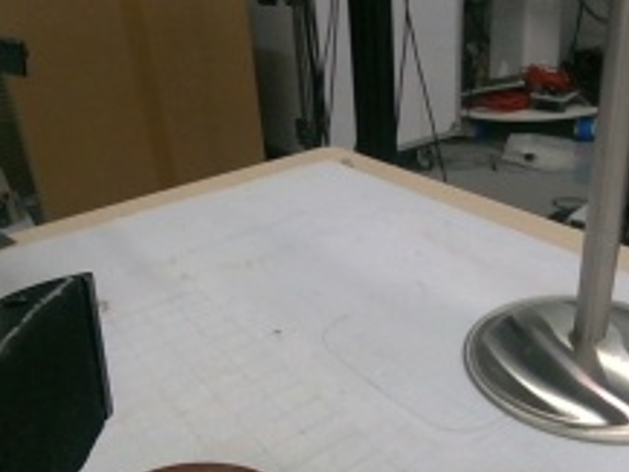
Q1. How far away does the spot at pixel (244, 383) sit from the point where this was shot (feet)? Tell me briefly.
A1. Maybe 1.3 feet.

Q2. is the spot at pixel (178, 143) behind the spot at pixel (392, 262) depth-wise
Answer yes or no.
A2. Yes.

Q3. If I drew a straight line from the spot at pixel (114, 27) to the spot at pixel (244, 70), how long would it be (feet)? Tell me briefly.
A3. Close to 1.4 feet.

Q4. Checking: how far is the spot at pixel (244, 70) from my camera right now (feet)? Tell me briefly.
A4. The camera is 6.8 feet from the spot at pixel (244, 70).

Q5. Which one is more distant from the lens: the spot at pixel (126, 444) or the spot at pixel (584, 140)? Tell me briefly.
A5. The more distant is the spot at pixel (584, 140).

